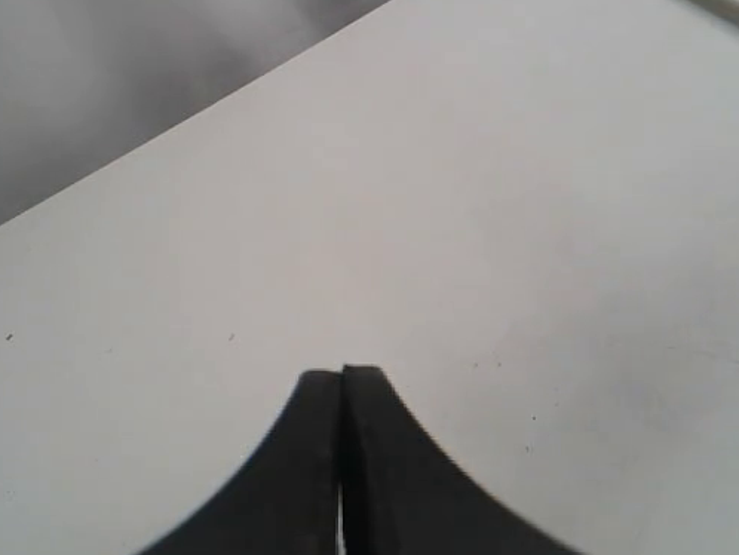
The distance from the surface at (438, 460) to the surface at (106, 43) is 0.60 metres.
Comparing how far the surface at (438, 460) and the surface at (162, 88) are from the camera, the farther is the surface at (162, 88).
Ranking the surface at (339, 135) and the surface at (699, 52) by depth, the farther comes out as the surface at (339, 135).
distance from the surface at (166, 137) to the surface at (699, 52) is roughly 0.38 metres
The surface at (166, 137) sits 0.58 metres from the camera.
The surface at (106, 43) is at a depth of 0.60 metres.
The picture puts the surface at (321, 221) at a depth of 0.44 metres.
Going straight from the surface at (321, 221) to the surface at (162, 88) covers 0.28 metres.
